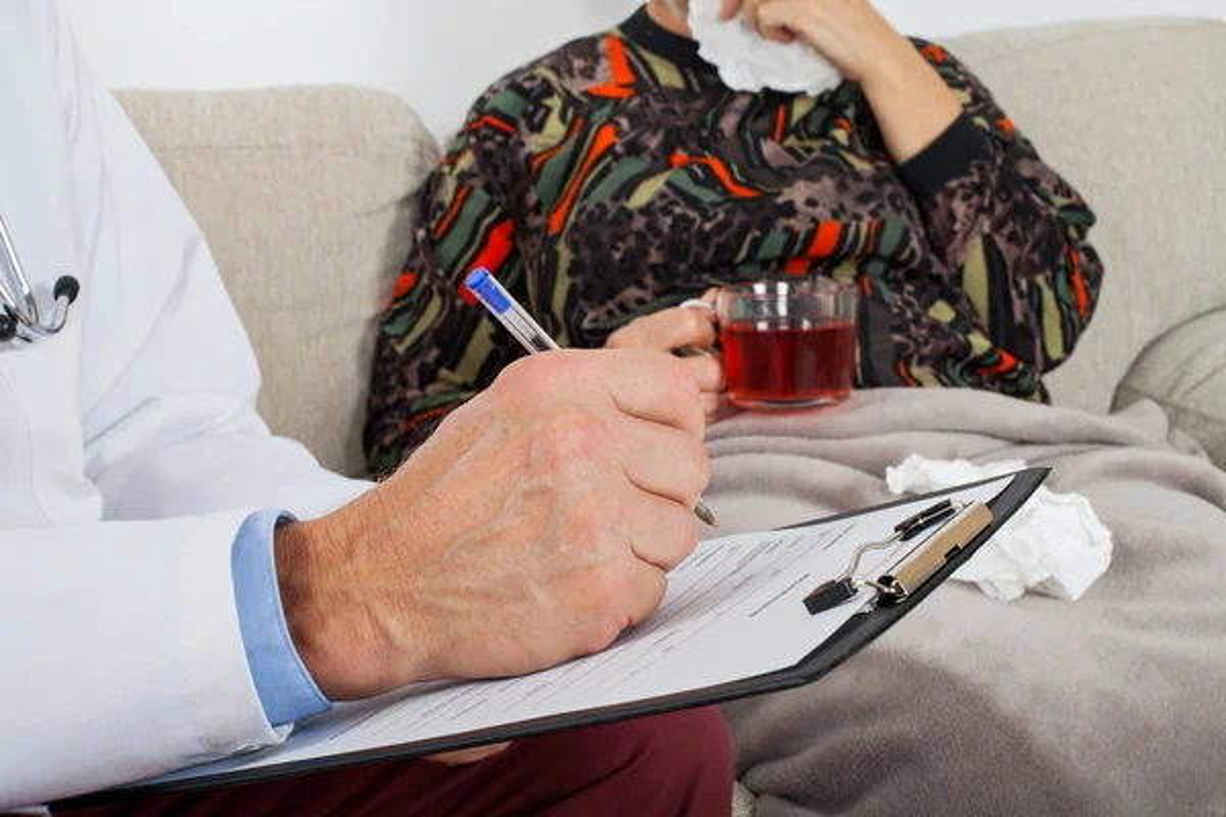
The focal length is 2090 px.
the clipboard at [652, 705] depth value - 57cm
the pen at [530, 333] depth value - 71cm
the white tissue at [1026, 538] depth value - 96cm
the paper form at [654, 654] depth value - 62cm
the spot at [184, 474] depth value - 87cm
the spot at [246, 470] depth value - 87cm
